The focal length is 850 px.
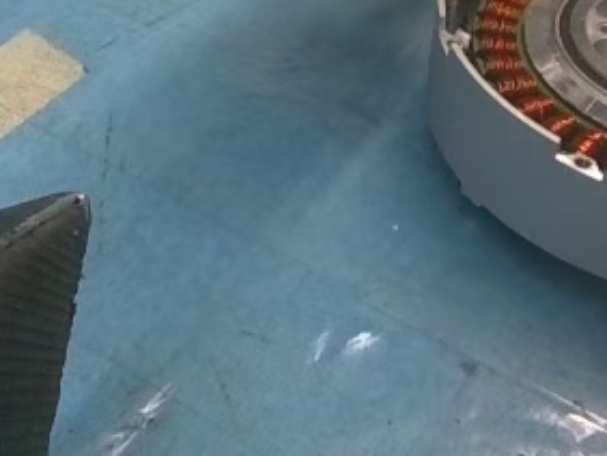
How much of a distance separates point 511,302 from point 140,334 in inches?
2.54

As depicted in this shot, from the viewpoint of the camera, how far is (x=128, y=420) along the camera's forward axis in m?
0.14

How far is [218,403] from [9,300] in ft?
0.21

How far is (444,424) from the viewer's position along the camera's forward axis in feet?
0.45

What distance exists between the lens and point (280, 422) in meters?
0.14

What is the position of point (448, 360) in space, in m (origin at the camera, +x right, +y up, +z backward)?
(0.024, -0.022, -0.144)

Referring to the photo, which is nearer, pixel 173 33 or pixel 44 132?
pixel 44 132

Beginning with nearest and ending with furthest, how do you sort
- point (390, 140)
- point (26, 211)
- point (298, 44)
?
point (26, 211), point (390, 140), point (298, 44)

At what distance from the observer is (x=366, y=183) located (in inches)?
6.65

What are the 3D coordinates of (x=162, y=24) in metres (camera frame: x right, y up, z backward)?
(-0.034, 0.049, -0.202)

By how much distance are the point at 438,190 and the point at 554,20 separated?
39 millimetres

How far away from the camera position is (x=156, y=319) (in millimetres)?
148

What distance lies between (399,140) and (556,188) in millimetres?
49

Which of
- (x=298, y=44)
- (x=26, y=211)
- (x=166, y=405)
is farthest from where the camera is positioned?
(x=298, y=44)

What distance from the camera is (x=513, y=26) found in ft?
0.54

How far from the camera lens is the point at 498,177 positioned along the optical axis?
144 mm

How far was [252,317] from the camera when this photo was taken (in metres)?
0.15

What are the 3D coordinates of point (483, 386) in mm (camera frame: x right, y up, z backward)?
(29, -25, -141)

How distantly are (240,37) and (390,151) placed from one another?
0.165 ft

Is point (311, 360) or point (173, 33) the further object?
point (173, 33)

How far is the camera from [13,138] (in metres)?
0.18

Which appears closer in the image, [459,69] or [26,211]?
[26,211]
